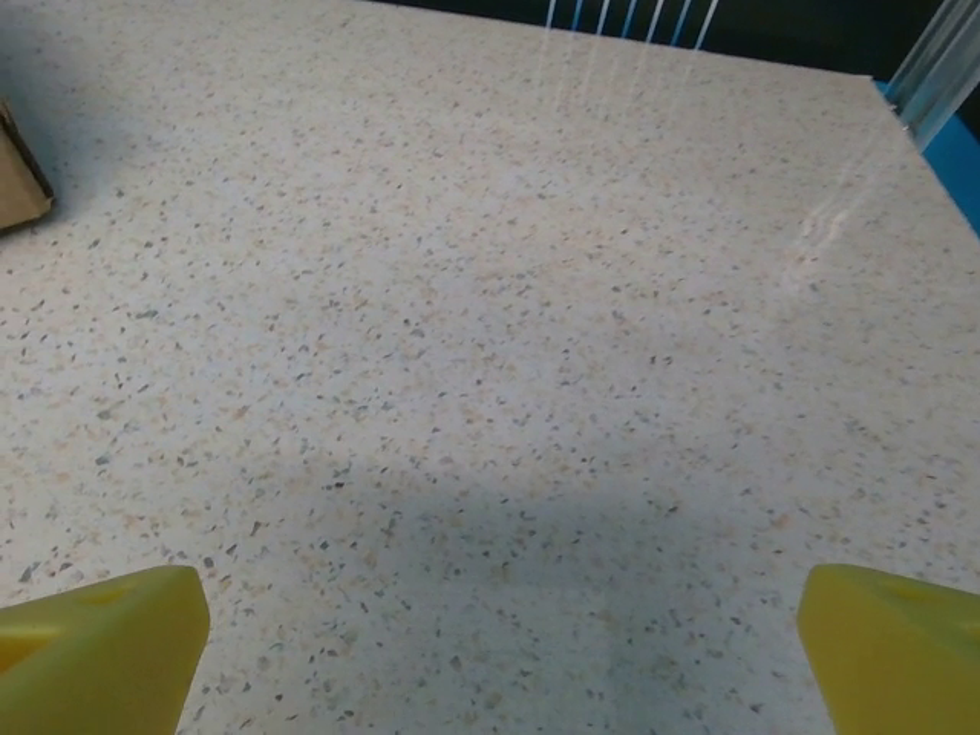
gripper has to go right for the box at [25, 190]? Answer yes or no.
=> No.
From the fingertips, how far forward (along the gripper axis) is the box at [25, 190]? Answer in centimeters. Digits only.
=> 16.7
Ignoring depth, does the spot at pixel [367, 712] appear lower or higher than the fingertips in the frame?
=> Lower.
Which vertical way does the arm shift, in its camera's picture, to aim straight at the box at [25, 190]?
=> up
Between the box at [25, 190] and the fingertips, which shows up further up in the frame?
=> The box at [25, 190].
